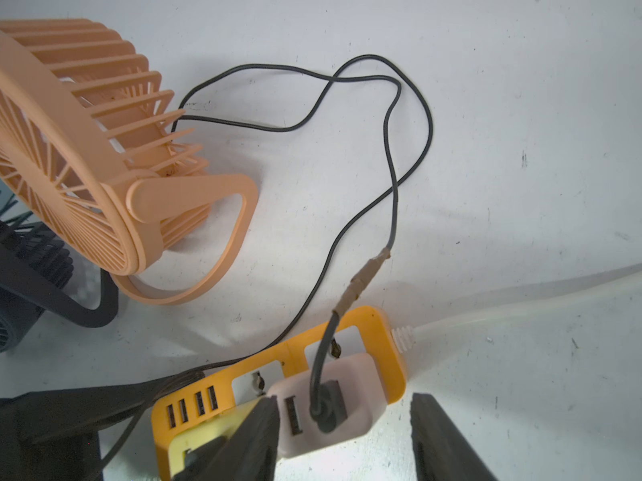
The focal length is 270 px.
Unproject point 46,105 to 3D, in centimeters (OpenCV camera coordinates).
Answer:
(-11.2, -5.1, 11.2)

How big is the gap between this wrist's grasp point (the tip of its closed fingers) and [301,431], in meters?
0.02

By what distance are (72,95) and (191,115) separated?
14.8cm

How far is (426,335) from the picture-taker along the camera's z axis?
0.545ft

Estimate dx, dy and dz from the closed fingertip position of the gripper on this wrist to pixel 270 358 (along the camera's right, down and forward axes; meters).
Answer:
(-0.033, 0.007, 0.054)

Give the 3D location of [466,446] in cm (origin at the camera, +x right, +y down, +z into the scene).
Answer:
(3.4, 4.5, 6.1)

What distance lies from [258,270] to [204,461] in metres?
0.11

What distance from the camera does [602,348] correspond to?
144 millimetres

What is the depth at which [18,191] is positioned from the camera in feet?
0.53

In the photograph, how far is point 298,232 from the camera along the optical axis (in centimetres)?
20.5

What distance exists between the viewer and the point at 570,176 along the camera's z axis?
17.0 centimetres

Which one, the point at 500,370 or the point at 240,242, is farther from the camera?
the point at 240,242

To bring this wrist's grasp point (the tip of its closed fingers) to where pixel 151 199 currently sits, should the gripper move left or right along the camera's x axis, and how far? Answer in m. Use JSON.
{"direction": "left", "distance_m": 0.091}

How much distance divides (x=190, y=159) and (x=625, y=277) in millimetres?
266

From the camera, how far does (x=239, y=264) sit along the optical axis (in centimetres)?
21.1

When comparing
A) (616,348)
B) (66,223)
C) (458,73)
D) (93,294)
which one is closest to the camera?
(616,348)

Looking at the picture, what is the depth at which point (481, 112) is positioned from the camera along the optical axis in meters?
0.20

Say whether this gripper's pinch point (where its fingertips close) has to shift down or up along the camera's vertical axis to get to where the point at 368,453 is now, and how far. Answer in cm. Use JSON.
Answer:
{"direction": "down", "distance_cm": 6.3}

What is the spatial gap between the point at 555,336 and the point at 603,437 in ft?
0.16

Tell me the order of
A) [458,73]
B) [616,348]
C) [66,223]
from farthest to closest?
[458,73], [66,223], [616,348]

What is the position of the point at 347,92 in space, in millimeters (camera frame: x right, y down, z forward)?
(22, -114, 226)

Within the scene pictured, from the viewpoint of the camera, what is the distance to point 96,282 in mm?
235

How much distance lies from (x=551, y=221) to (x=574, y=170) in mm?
36

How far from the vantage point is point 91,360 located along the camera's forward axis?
22.4cm

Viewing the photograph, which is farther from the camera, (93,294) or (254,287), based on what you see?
(93,294)

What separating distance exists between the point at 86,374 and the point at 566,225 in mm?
368

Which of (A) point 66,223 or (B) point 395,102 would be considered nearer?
(A) point 66,223
